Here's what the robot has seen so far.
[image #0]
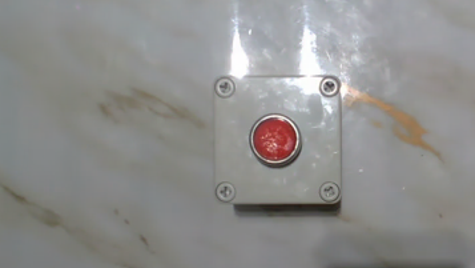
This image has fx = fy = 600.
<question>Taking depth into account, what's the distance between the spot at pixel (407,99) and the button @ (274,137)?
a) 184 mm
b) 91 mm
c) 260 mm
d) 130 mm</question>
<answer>d</answer>
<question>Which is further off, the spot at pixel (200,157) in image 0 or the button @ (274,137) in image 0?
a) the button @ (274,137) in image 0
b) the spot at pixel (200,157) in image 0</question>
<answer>b</answer>
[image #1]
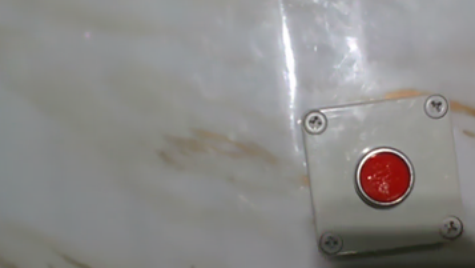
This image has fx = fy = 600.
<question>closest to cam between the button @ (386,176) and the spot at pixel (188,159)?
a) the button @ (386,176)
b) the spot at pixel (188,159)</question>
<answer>a</answer>
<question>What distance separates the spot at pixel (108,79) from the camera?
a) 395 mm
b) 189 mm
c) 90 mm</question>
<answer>a</answer>
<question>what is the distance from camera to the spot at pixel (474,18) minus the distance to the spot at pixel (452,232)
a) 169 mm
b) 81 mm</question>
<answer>b</answer>
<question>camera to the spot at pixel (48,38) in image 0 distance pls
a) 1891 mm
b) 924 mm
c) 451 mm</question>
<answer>c</answer>
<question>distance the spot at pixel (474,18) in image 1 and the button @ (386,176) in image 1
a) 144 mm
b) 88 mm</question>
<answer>a</answer>
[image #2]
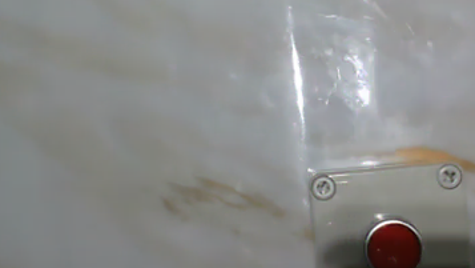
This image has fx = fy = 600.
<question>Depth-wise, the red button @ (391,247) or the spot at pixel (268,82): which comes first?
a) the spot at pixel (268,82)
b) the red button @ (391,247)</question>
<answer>b</answer>
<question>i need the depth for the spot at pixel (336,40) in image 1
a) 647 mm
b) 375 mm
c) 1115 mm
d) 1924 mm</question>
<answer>b</answer>
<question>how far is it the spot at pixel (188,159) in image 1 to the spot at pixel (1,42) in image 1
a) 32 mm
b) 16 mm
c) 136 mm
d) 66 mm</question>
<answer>c</answer>
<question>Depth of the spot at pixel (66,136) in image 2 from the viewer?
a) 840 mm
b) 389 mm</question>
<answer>b</answer>
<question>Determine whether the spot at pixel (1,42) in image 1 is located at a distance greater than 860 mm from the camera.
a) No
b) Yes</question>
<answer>a</answer>
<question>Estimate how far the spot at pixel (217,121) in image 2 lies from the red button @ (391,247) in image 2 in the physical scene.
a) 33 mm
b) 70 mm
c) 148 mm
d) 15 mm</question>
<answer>c</answer>
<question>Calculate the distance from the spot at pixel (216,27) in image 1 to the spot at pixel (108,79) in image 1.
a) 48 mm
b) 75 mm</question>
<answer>b</answer>
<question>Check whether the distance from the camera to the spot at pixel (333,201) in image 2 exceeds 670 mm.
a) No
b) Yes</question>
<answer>a</answer>
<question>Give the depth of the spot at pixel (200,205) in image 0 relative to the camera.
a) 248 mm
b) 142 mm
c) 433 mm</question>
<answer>c</answer>
